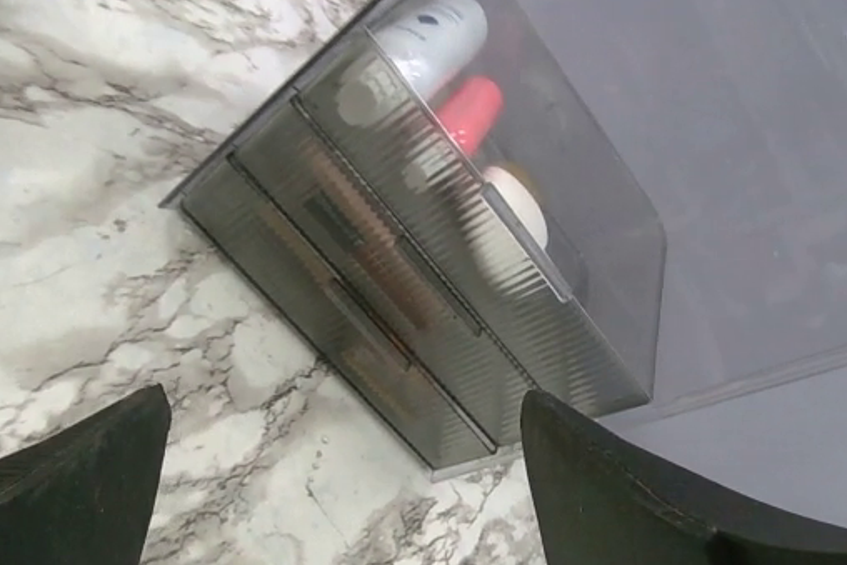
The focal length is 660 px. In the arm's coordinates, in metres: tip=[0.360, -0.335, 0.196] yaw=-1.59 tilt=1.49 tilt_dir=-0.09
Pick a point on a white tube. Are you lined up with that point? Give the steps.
White tube: at (434, 35)
Going straight down, the gripper lands at: (35, 552)
Error right in the image ~ 0.070 m
Error up in the image ~ 0.242 m
Image right, in the arm's axes = (cos(yaw), sin(yaw)) = (cos(-1.59), sin(-1.59)) = (-0.019, -1.000)
Image up, in the arm's axes = (-sin(yaw), cos(yaw)) = (1.000, -0.019)
Move = error right * image right + error up * image up = 0.070 * (-0.019, -1.000) + 0.242 * (1.000, -0.019) = (0.241, -0.075) m
Goal = tip + move = (0.360, -0.335) + (0.241, -0.075) = (0.601, -0.410) m
Length of the move = sqrt(0.241**2 + (-0.075)**2) = 0.252 m
Lined up (within 0.02 m)? 0.252 >= 0.02, so no
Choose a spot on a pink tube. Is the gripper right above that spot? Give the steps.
Pink tube: at (472, 107)
Going straight down, the gripper lands at: (35, 552)
Error right in the image ~ 0.122 m
Error up in the image ~ 0.245 m
Image right, in the arm's axes = (cos(yaw), sin(yaw)) = (cos(-1.59), sin(-1.59)) = (-0.019, -1.000)
Image up, in the arm's axes = (-sin(yaw), cos(yaw)) = (1.000, -0.019)
Move = error right * image right + error up * image up = 0.122 * (-0.019, -1.000) + 0.245 * (1.000, -0.019) = (0.243, -0.127) m
Goal = tip + move = (0.360, -0.335) + (0.243, -0.127) = (0.603, -0.462) m
Length of the move = sqrt(0.243**2 + (-0.127)**2) = 0.274 m
Lined up (within 0.02 m)? 0.274 >= 0.02, so no
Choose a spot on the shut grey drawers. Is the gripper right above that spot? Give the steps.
Shut grey drawers: at (384, 307)
Going straight down, the gripper lands at: (35, 552)
Error right in the image ~ 0.126 m
Error up in the image ~ 0.145 m
Image right, in the arm's axes = (cos(yaw), sin(yaw)) = (cos(-1.59), sin(-1.59)) = (-0.019, -1.000)
Image up, in the arm's axes = (-sin(yaw), cos(yaw)) = (1.000, -0.019)
Move = error right * image right + error up * image up = 0.126 * (-0.019, -1.000) + 0.145 * (1.000, -0.019) = (0.143, -0.129) m
Goal = tip + move = (0.360, -0.335) + (0.143, -0.129) = (0.503, -0.464) m
Length of the move = sqrt(0.143**2 + (-0.129)**2) = 0.193 m
Lined up (within 0.02 m)? 0.193 >= 0.02, so no
